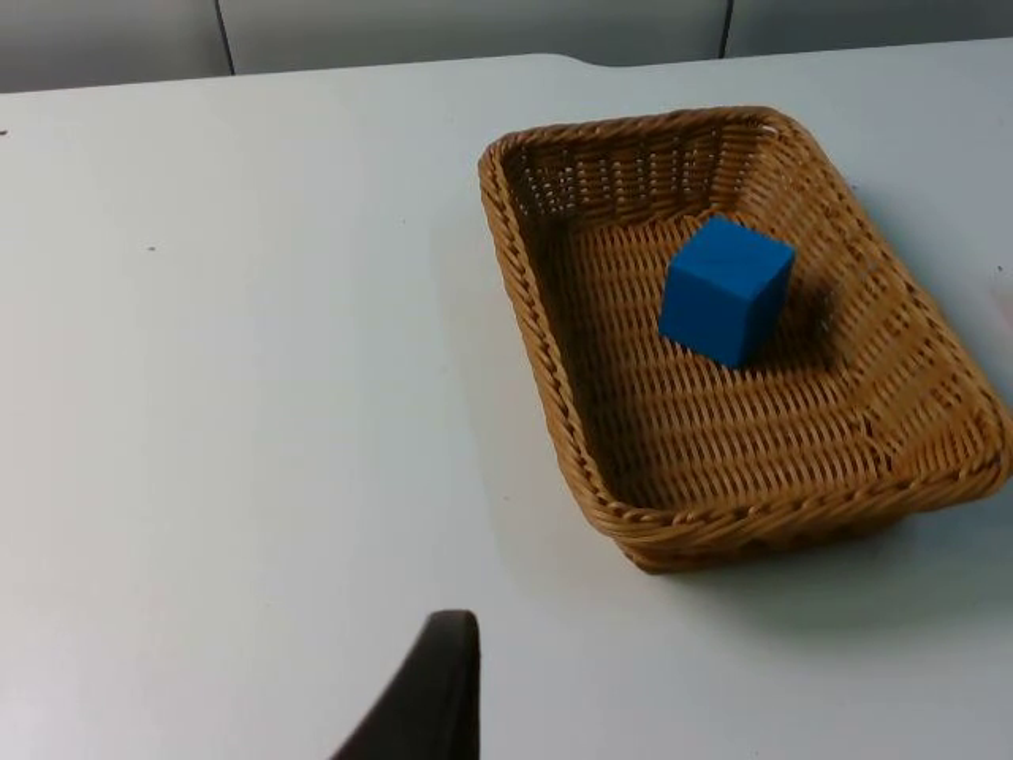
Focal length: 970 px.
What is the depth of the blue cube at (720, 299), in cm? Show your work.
Physical size ≈ 7.0 cm
Endpoints: (699, 352), (749, 229)
Size in the image = √((749 − 699)² + (352 − 229)²) = 133 px
Distance = focal length × physical size / size in the image = 970 × 7.0 / 133 = 51.1 cm
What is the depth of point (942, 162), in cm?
66.9
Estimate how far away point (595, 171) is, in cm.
59.4
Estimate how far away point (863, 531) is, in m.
0.462
